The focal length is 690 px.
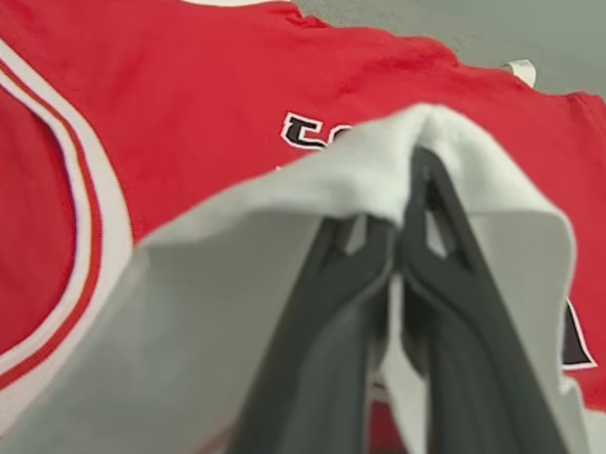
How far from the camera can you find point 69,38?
26.1cm

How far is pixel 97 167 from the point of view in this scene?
0.753 feet

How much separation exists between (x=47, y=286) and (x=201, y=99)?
0.103 meters

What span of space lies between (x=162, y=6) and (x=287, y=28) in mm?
63

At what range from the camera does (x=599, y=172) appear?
1.345 ft

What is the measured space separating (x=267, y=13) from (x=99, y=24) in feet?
0.294

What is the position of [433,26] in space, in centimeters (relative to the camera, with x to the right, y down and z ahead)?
(8.8, -13.5, 44.6)

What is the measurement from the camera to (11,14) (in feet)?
0.824

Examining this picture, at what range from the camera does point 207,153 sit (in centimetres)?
25.9

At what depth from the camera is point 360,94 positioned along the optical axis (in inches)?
13.08

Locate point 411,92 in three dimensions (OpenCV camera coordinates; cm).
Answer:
(5.8, -7.2, 36.1)

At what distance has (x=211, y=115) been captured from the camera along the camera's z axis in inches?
10.68

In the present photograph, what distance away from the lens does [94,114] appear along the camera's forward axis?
0.244m

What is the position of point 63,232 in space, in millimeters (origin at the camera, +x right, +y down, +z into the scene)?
(-70, 1, 213)

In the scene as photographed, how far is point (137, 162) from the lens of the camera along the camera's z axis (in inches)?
9.48

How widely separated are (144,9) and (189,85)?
44mm

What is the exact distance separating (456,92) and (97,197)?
0.232 metres

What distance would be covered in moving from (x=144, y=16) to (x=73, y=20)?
0.100 ft
